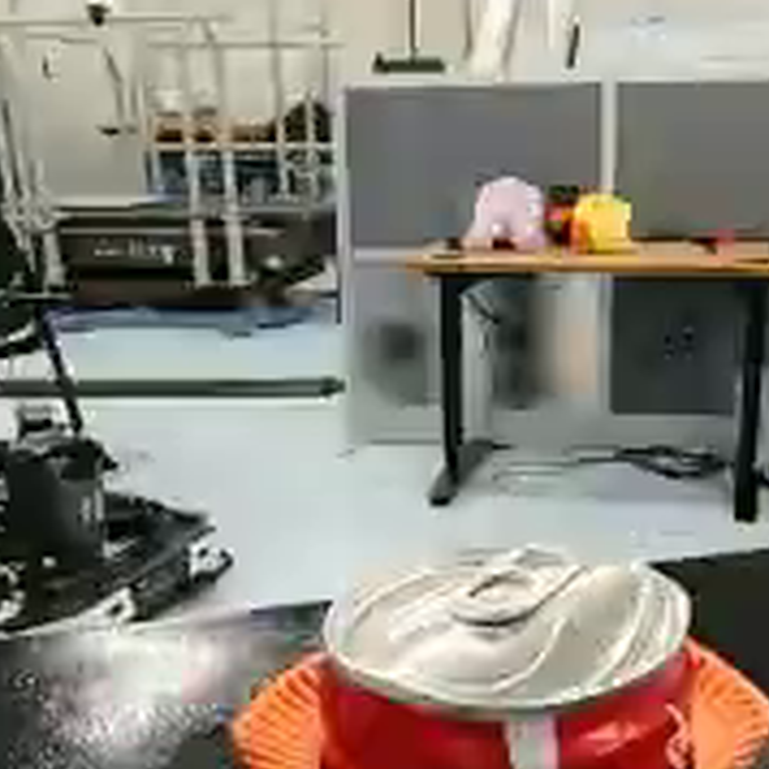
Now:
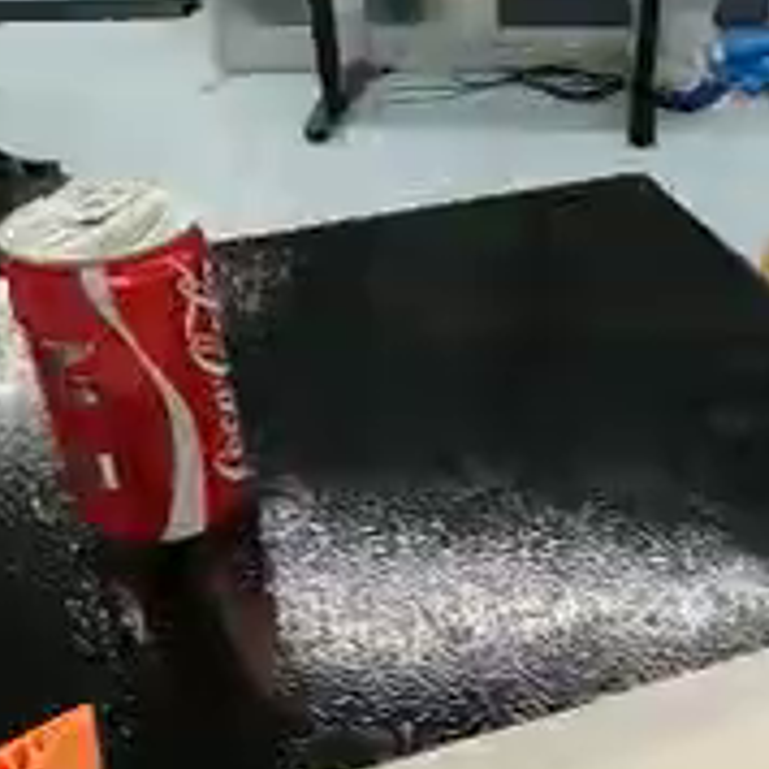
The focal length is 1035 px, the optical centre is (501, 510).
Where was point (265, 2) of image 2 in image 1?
[401, 386]
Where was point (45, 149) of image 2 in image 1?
[196, 502]
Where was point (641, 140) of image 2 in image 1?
[746, 515]
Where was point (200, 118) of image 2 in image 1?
[334, 480]
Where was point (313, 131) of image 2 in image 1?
[436, 496]
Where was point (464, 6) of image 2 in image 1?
[577, 395]
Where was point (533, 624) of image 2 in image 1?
out of view
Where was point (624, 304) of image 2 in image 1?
out of view
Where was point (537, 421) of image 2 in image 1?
out of view
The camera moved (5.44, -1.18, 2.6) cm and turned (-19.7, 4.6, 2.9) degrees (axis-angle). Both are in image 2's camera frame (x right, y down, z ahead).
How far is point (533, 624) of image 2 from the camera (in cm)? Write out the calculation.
Match in image 1: out of view, so can't triangulate
Depth ~ 31.7 cm
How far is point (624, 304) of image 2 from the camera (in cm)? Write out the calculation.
Match in image 1: out of view, so can't triangulate
Depth ~ 46.7 cm
